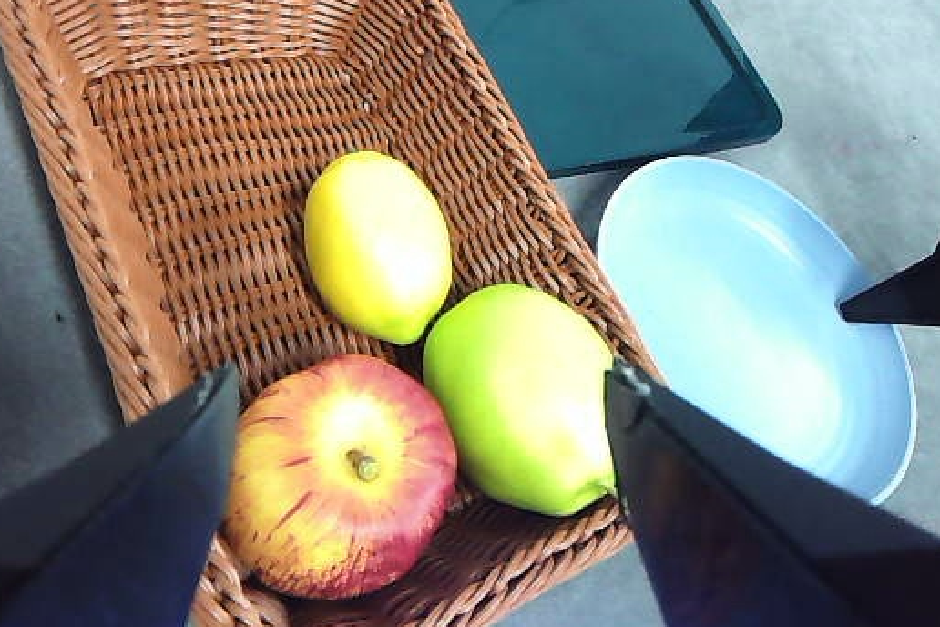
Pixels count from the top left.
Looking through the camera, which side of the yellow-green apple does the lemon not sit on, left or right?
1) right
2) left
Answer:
1
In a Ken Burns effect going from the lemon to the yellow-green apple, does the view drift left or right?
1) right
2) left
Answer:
1
